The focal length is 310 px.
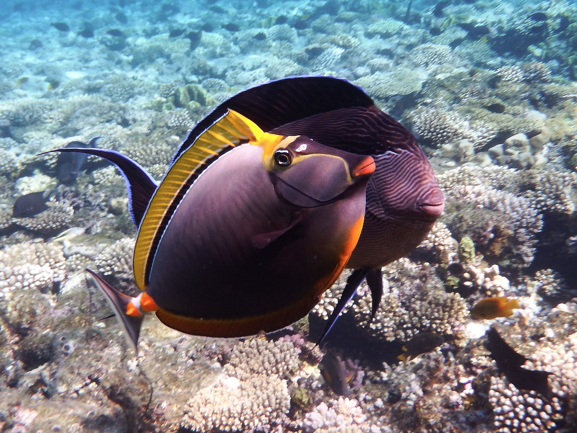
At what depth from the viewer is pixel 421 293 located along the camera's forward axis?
370 cm

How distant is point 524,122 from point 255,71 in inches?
452

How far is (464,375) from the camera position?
303cm

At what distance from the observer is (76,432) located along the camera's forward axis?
2.19 metres

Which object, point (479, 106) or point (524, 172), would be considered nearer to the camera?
point (524, 172)

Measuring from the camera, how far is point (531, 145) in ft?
22.0

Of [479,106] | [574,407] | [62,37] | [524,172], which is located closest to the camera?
[574,407]

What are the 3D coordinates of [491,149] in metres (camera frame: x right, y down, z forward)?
(4.19, -1.38, 6.56)

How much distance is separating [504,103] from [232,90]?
30.3 ft

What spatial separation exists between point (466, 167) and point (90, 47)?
24410 mm

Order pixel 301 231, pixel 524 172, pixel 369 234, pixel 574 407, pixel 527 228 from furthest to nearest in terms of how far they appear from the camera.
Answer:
1. pixel 524 172
2. pixel 527 228
3. pixel 574 407
4. pixel 369 234
5. pixel 301 231

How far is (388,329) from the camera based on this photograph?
3.50 m

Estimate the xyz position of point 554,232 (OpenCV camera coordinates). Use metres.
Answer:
(3.74, 0.22, 4.49)

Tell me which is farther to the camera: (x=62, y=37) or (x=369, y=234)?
(x=62, y=37)

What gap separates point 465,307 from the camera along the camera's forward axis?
11.7 ft

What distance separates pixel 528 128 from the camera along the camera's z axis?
6.97 meters

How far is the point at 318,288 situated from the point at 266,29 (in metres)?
23.5

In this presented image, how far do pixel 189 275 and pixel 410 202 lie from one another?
54cm

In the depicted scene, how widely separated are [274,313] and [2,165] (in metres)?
10.4

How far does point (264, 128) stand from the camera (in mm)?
744

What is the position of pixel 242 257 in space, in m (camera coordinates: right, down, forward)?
(-0.08, 0.07, 0.54)

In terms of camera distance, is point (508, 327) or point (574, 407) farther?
point (508, 327)

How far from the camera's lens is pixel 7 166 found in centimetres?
769
